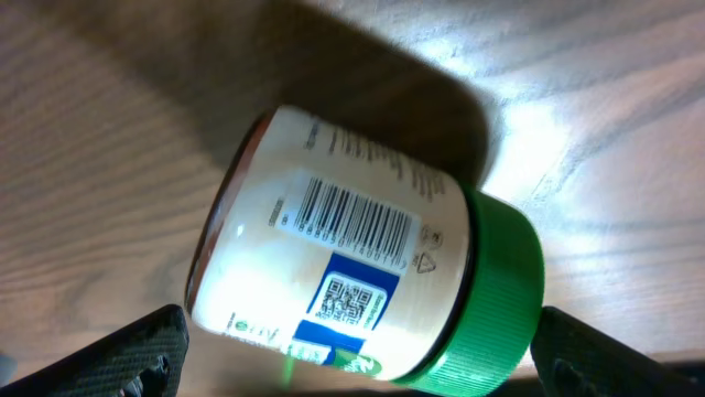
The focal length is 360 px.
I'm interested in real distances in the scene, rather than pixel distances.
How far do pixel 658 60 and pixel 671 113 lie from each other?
20 millimetres

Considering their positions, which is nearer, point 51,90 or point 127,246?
point 51,90

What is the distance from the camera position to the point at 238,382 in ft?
0.973

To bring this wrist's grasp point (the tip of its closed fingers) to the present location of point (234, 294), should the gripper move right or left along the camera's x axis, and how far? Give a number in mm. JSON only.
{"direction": "left", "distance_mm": 26}

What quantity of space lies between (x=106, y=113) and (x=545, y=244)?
0.177 meters

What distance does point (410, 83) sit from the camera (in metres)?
0.108

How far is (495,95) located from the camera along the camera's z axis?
0.355 feet

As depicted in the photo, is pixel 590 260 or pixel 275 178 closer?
pixel 275 178

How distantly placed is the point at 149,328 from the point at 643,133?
15.1 centimetres

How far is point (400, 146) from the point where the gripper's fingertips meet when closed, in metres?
0.061

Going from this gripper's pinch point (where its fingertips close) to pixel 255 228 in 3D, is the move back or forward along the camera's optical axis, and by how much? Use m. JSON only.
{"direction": "back", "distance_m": 0.017}

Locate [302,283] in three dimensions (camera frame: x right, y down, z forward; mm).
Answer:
(-12, 19, 80)

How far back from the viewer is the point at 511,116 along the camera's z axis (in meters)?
0.113

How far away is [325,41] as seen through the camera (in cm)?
10.2

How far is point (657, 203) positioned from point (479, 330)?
96mm

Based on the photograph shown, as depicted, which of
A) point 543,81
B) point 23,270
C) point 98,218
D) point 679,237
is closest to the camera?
point 543,81

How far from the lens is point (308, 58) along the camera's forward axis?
0.347 ft

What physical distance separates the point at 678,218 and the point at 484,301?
0.342ft

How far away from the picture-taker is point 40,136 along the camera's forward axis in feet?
0.443

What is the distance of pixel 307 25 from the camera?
0.099 m

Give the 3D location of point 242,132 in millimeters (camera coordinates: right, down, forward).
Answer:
(-40, -23, 126)

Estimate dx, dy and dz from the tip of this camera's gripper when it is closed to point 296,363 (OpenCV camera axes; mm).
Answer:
(-42, 86, 164)

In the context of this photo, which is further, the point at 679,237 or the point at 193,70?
the point at 679,237

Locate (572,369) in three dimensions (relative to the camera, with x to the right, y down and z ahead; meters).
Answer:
(0.048, 0.038, 0.078)

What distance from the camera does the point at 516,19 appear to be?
94 mm

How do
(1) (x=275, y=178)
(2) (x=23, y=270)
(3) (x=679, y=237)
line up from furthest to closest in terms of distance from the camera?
(2) (x=23, y=270) → (3) (x=679, y=237) → (1) (x=275, y=178)
